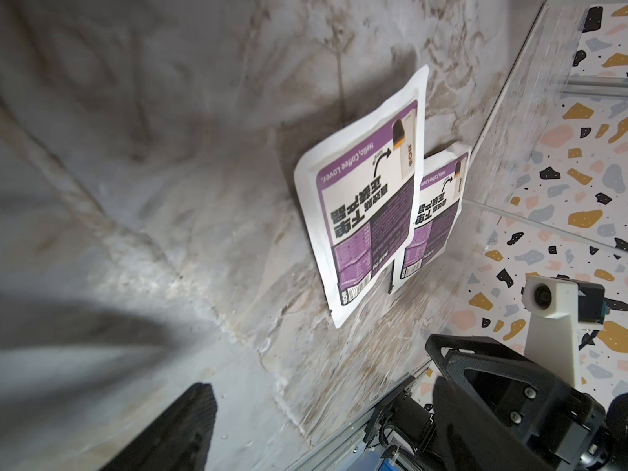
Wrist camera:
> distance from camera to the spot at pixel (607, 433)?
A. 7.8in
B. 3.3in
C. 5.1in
A. 7.8in
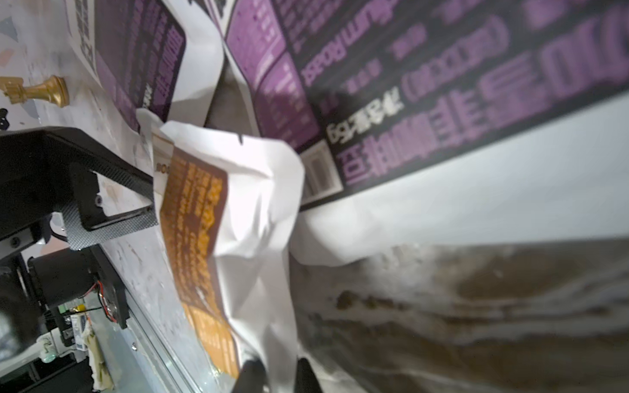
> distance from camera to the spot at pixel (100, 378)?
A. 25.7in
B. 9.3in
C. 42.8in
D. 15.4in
A. 25.7in
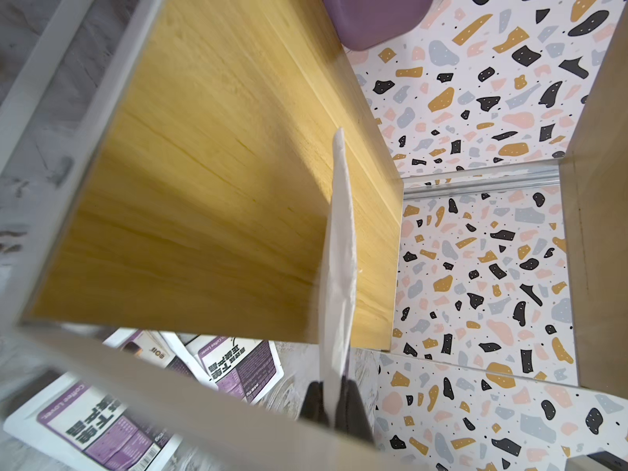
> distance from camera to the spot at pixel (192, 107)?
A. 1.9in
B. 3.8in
B. 3.8in
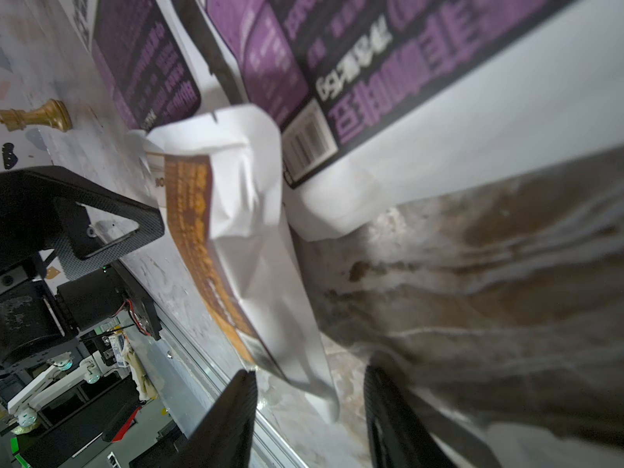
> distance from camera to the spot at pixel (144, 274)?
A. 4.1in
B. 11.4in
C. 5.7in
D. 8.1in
B. 11.4in
